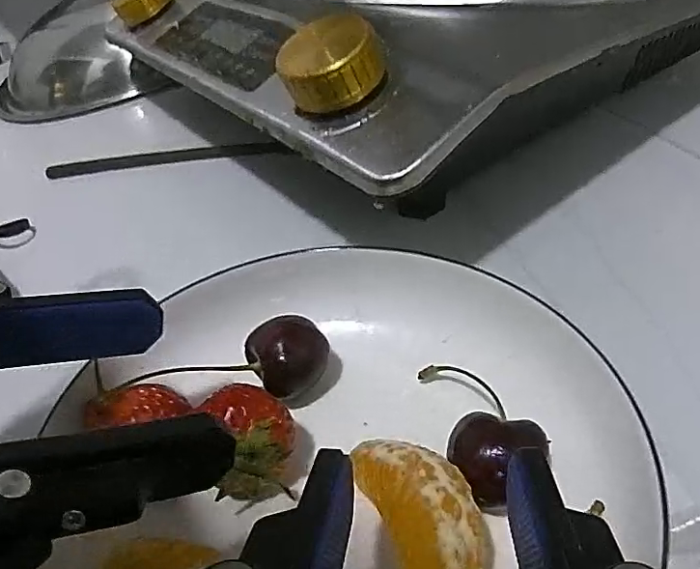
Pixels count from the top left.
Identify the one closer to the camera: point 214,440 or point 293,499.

point 214,440

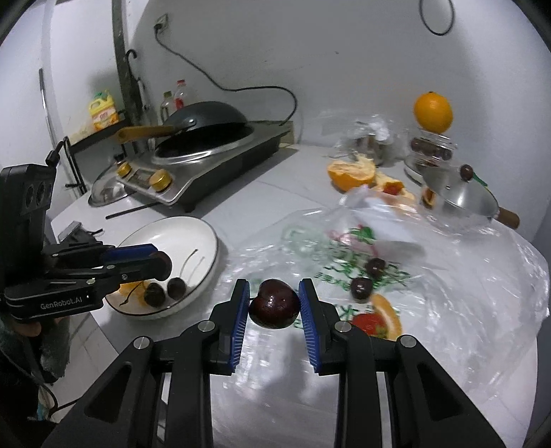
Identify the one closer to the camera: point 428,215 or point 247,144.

point 428,215

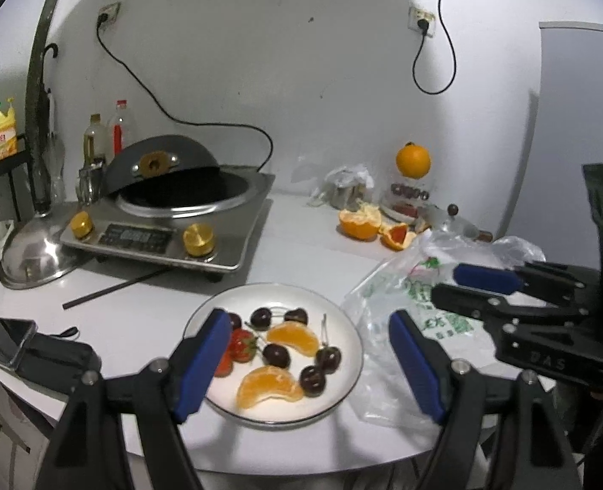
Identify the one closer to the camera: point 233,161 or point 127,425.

point 127,425

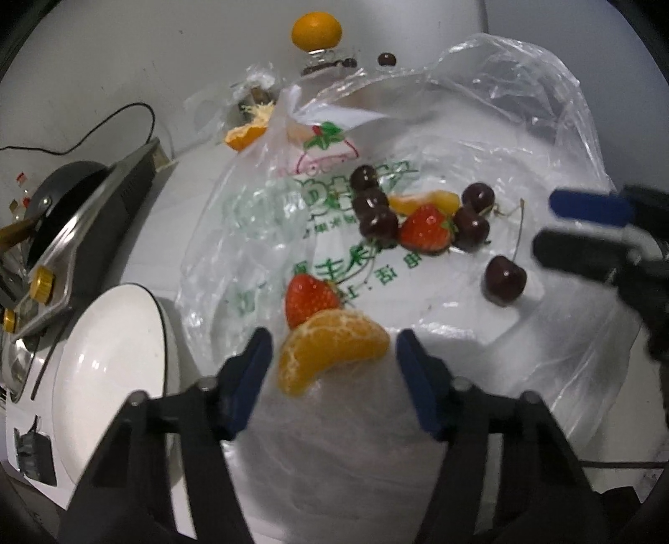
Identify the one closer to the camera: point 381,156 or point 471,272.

point 471,272

